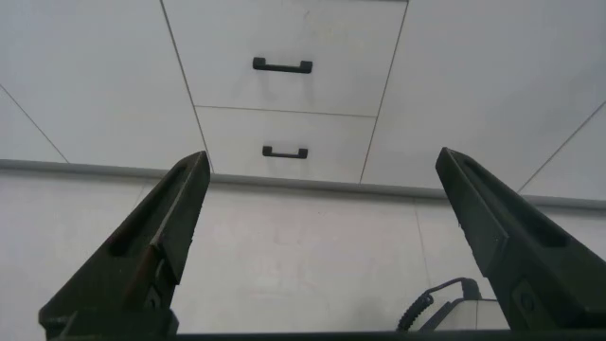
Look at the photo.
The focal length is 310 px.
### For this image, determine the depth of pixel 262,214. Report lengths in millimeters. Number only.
808

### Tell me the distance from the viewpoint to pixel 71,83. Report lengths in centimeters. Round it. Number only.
58

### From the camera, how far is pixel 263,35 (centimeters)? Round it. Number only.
49

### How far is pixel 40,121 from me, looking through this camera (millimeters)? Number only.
662

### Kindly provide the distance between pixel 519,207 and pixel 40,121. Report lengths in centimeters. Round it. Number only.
86

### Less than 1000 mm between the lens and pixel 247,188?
yes

